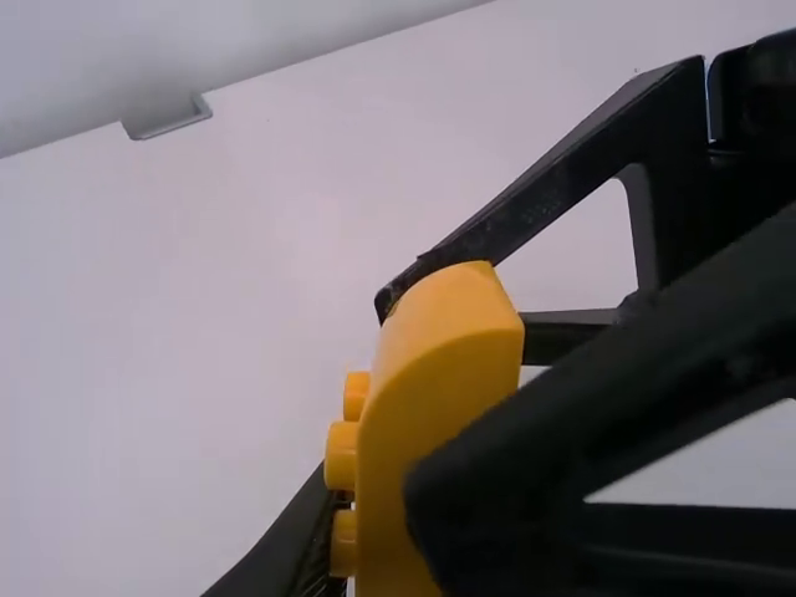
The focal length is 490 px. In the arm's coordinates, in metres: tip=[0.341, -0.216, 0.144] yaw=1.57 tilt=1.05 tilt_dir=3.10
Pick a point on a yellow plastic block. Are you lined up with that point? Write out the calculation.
Yellow plastic block: pixel (435, 374)
Going straight down, the gripper lands at: (411, 479)
Error right in the image ≈ 0.000 m
Error up in the image ≈ 0.002 m
Image right, in the arm's axes = (cos(yaw), sin(yaw)) = (cos(1.57), sin(1.57)) = (0.001, 1.000)
Image up, in the arm's axes = (-sin(yaw), cos(yaw)) = (-1.000, 0.001)
Move = error right × image right + error up × image up = 0.000 × (0.001, 1.000) + 0.002 × (-1.000, 0.001) = (-0.002, 0.000) m
Target = tip + move = (0.341, -0.216) + (-0.002, 0.000) = (0.339, -0.216) m
Length of the move = √((-0.002)² + 0.000²) = 0.002 m
Lined up (within 0.02 m)? 0.002 < 0.02, so yes
